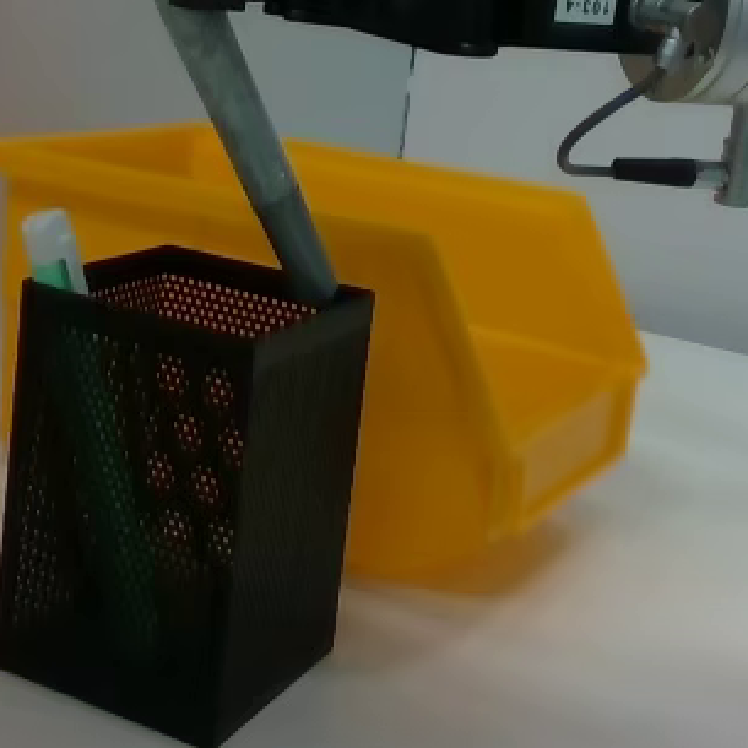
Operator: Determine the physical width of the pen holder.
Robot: about 9.6 cm
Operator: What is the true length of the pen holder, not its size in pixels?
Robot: about 13.5 cm
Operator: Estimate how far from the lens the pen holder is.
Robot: about 37.4 cm
